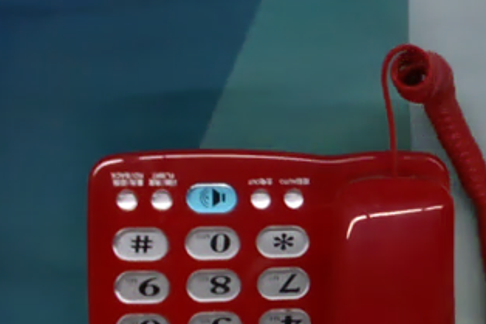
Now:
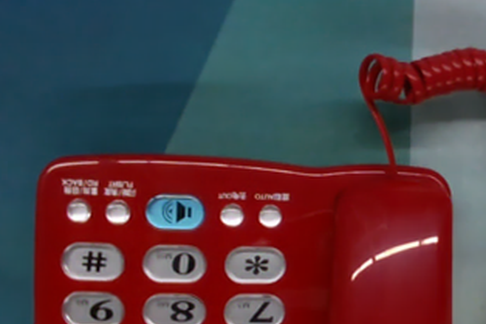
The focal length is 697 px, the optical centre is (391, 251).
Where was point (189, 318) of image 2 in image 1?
[226, 291]
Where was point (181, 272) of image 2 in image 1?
[218, 250]
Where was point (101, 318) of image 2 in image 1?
[149, 294]
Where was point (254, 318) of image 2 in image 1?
[283, 289]
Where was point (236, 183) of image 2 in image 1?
[262, 171]
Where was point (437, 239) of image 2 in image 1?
[439, 211]
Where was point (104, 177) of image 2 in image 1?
[148, 170]
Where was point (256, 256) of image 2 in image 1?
[282, 234]
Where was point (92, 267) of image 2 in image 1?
[139, 249]
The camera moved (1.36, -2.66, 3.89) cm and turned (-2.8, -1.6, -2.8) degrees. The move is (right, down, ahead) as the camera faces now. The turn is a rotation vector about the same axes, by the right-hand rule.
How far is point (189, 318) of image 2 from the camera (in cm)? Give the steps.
In image 1: (226, 291)
Lens distortion: small
Without the rotation = (226, 291) rotated by (2.8, 1.6, 2.8) degrees = (246, 249)
Parallax in y = 249 - 318 = -69 px
Pixels from centre = 249 - 251 = -2 px
Depth = (focal length · move down - pixels from centre · move ahead) / parallax = (697 · (-2.66) - (-2) · 3.89) / (-69) = (-1854.02 - (-7.78)) / (-69) = -1846.24 / (-69) = 26.8 cm
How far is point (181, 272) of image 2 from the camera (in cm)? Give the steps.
In image 1: (218, 250)
Lens distortion: small
Without the rotation = (218, 250) rotated by (2.8, 1.6, 2.8) degrees = (239, 208)
Parallax in y = 208 - 272 = -64 px
Pixels from centre = 208 - 251 = -43 px
Depth = (focal length · move down - pixels from centre · move ahead) / parallax = (697 · (-2.66) - (-43) · 3.89) / (-64) = (-1854.02 - (-167.27)) / (-64) = -1686.75 / (-64) = 26.4 cm
